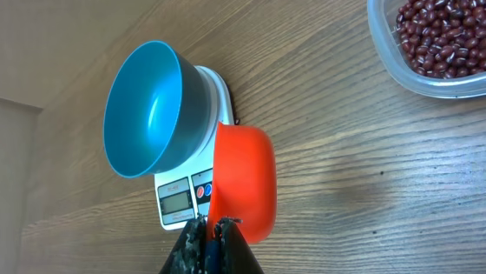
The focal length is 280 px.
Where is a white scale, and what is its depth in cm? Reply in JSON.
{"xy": [184, 183], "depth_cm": 38.1}
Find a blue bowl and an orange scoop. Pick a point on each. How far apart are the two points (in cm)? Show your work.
Blue bowl: pixel (157, 111), depth: about 41.4 cm
Orange scoop: pixel (244, 170), depth: about 12.2 cm
Offset in the image plane: about 11.2 cm
Depth offset = 41.4 - 12.2 = 29.2 cm
Distance = sqrt(offset in the image plane^2 + depth offset^2) = sqrt(11.2^2 + 29.2^2) = 31.3 cm
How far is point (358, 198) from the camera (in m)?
0.255
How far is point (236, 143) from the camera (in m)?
0.129
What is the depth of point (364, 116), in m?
0.265
